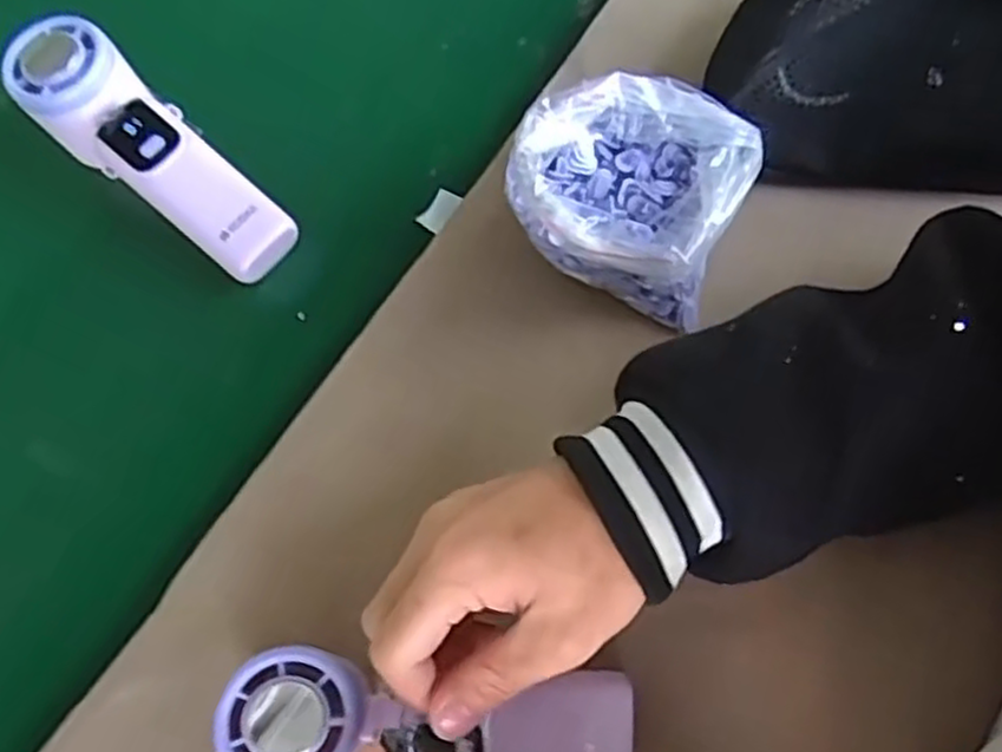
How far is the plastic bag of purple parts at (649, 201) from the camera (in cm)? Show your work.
Endpoints: (513, 137), (727, 227)
Physical size ~ 11.2 cm
Apparent size = sqrt((727 - 513)**2 + (227 - 137)**2) = 232 px
Focal length ~ 850 px
Distance = focal length * physical size / apparent size = 850 * 11.2 / 232 = 41.0 cm
